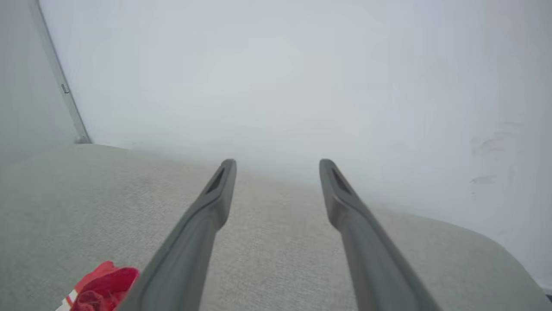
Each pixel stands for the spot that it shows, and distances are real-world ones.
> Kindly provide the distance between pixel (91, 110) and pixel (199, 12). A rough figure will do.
~69cm
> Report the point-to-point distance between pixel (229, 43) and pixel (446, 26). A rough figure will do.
~48cm
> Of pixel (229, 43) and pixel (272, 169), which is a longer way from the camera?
Pixel (272, 169)
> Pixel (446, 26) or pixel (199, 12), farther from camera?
Pixel (199, 12)
